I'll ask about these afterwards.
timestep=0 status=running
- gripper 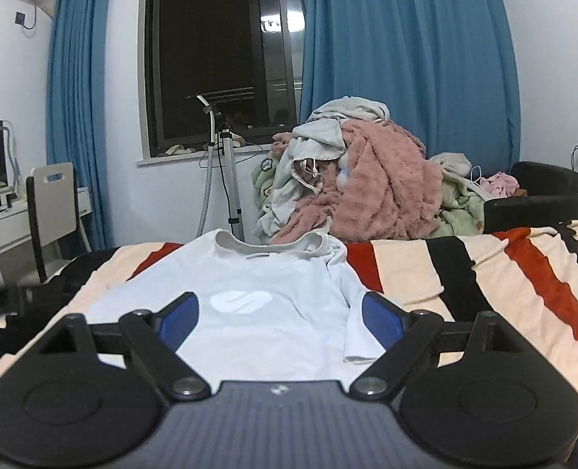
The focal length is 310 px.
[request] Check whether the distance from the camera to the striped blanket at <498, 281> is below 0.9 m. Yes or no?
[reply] yes
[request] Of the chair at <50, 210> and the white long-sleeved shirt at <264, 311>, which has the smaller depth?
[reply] the white long-sleeved shirt
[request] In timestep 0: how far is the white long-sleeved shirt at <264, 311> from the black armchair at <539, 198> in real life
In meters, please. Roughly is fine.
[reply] around 1.2 m
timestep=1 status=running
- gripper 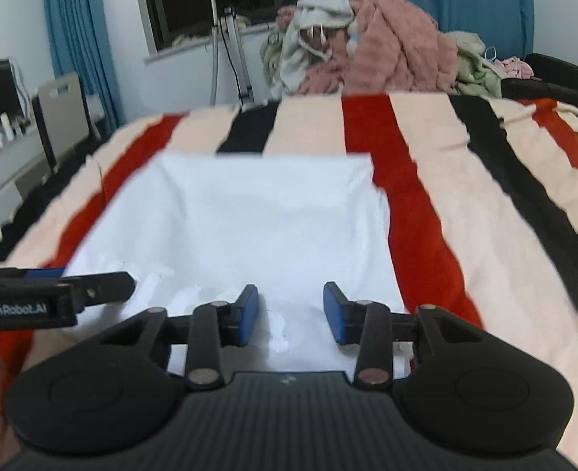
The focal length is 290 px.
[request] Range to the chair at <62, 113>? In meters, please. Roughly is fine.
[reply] around 0.9 m
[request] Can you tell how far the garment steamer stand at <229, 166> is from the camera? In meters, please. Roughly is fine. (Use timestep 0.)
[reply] around 1.4 m
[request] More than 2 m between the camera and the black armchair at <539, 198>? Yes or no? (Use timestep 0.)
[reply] no
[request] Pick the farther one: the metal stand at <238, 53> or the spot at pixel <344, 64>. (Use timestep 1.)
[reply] the metal stand at <238, 53>
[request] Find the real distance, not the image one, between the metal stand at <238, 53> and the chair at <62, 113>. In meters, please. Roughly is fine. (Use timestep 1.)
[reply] around 0.9 m
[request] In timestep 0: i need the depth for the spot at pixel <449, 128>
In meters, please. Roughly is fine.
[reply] around 1.5 m
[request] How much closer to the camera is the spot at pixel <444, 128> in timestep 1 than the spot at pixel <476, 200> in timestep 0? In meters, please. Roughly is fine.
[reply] 0.8 m
